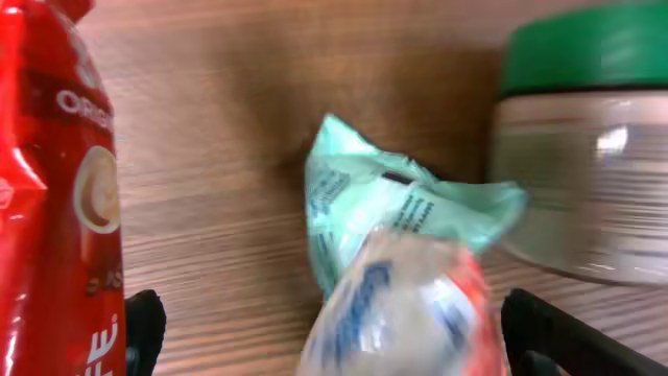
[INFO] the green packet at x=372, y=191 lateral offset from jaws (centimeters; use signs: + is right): 1.2
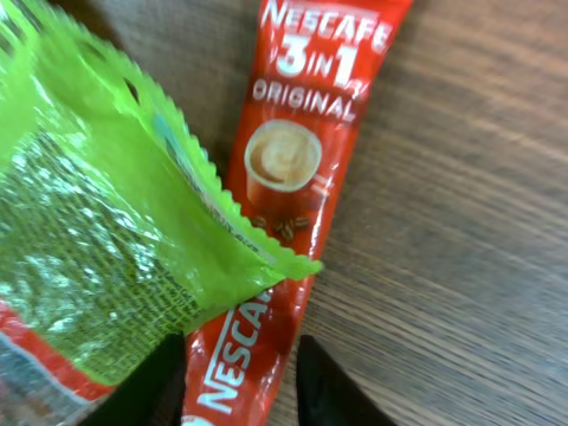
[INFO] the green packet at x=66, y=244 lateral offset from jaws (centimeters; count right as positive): -4.5
